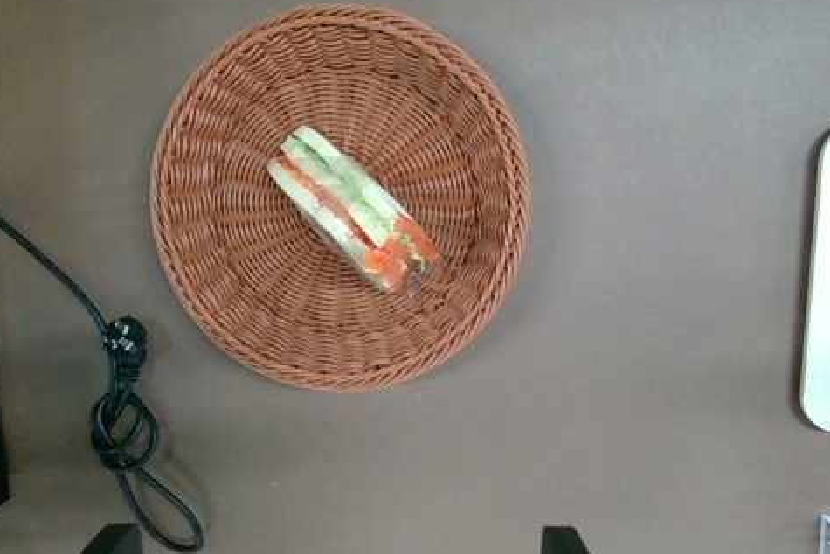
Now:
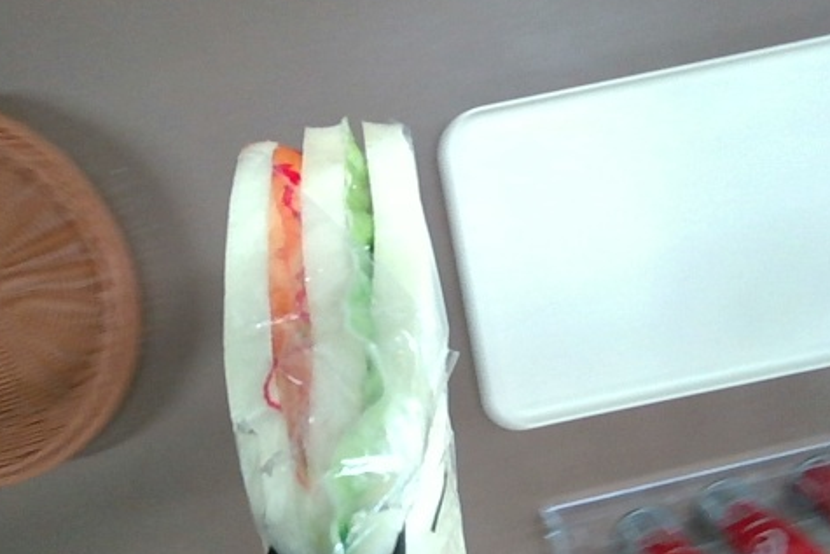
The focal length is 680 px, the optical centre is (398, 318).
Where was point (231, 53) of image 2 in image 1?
[644, 26]
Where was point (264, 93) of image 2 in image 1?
[665, 68]
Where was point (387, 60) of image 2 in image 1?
[787, 57]
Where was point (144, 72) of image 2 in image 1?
[559, 29]
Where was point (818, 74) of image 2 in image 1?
out of view
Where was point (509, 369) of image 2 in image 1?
[828, 371]
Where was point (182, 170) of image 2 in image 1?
[570, 126]
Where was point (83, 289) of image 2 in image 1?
[453, 219]
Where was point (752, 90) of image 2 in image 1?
out of view
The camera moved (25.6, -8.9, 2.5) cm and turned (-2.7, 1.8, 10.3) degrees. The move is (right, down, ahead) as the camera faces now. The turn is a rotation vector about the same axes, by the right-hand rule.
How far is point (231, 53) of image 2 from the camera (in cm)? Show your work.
Same point in image 1: (644, 26)
Lens distortion: small
Corrected for the turn = (644, 26) rotated by (2.7, -1.8, -10.3) degrees = (566, -48)
Parallax in x = 566 - 231 = 335 px
Pixels from centre = 566 - 398 = 168 px
Depth = (focal length * move right - pixels from centre * move ahead) / parallax = (680 * 25.6 - 168 * 2.5) / 335 = (17408 - 420) / 335 = 16988 / 335 = 50.7 cm
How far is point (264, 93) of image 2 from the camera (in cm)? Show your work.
Same point in image 1: (665, 68)
Lens distortion: small
Corrected for the turn = (665, 68) rotated by (2.7, -1.8, -10.3) degrees = (594, -9)
Parallax in x = 594 - 264 = 330 px
Pixels from centre = 594 - 398 = 196 px
Depth = (focal length * move right - pixels from centre * move ahead) / parallax = (680 * 25.6 - 196 * 2.5) / 330 = (17408 - 490) / 330 = 16918 / 330 = 51.3 cm
